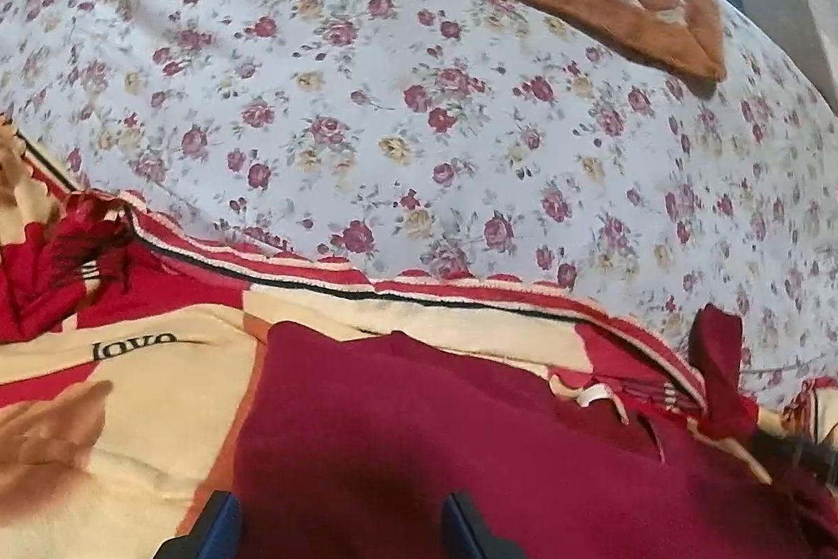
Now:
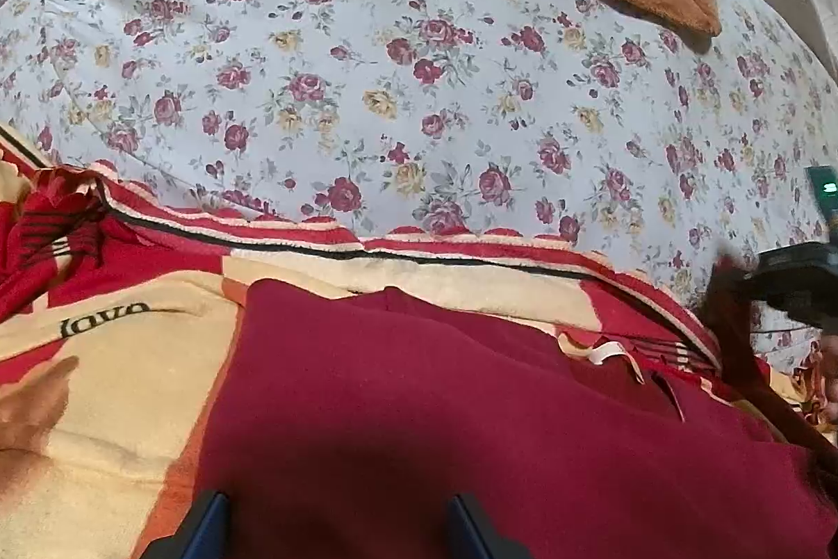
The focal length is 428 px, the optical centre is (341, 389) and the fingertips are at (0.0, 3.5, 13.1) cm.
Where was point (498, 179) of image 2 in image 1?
[502, 226]
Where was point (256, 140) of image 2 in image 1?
[277, 180]
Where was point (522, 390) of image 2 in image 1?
[514, 429]
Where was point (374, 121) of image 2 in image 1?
[389, 167]
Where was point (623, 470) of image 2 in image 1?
[606, 506]
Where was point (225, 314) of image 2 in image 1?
[245, 347]
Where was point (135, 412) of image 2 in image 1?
[167, 436]
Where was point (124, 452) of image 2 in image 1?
[157, 472]
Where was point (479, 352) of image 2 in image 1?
[475, 395]
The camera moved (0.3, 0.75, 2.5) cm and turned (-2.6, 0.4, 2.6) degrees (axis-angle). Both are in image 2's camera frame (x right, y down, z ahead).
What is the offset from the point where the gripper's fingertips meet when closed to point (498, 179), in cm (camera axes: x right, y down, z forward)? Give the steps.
Match in image 1: (502, 226)
Lens distortion: too large to triangulate
Depth: about 27.3 cm
Right of the camera: about 11.6 cm
Down from the camera: about -15.5 cm
Offset = (right, down, depth) - fingertips = (11.6, -15.5, 27.3) - (0.0, 3.5, 13.1) = (11.6, -19.0, 14.2) cm
Between the fingers? no
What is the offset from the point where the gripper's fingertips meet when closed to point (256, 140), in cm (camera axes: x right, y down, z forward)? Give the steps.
Match in image 1: (277, 180)
Lens distortion: too large to triangulate
Depth: about 27.4 cm
Right of the camera: about -6.4 cm
Down from the camera: about -18.4 cm
Offset = (right, down, depth) - fingertips = (-6.4, -18.4, 27.4) - (0.0, 3.5, 13.1) = (-6.4, -21.9, 14.3) cm
Between the fingers? no
